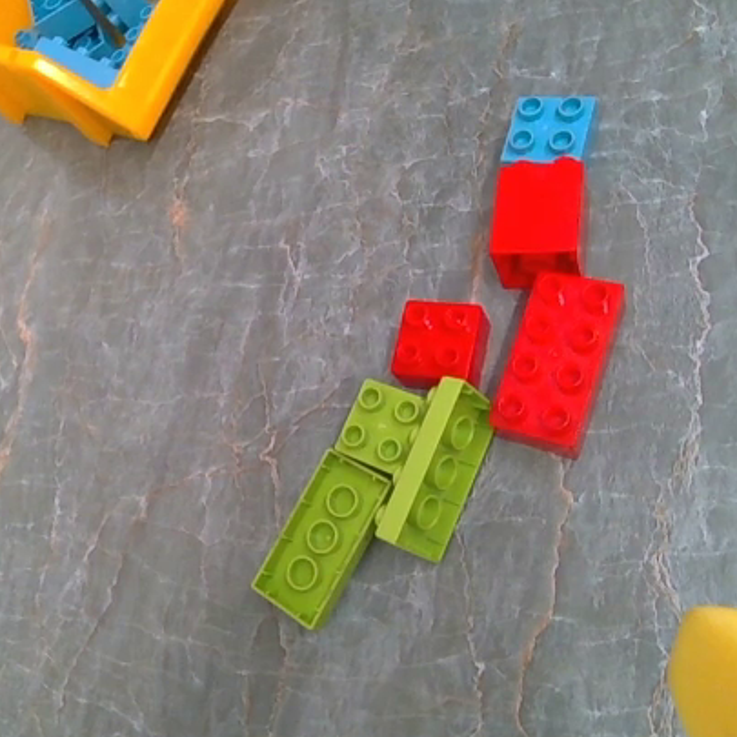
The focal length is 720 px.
Prompt: is the lime brick near (434, 484) within 400 mm of the gripper fingertips, measured straight-line?
Options: Yes | No
Response: Yes

Prompt: Which way do you shift the gripper sideways to widen the gap between it and the small red lego near (559, 353)?
Options: right | left
Response: left

Prompt: Assuming the lime brick near (434, 484) stays put, should the small red lego near (559, 353) be carried down or up in the picture to reach it?
Options: up | down
Response: down

Prompt: Would a 410 mm advance along the gripper axis move the fingertips beyond the level of the small red lego near (559, 353)?
Options: Yes | No
Response: Yes

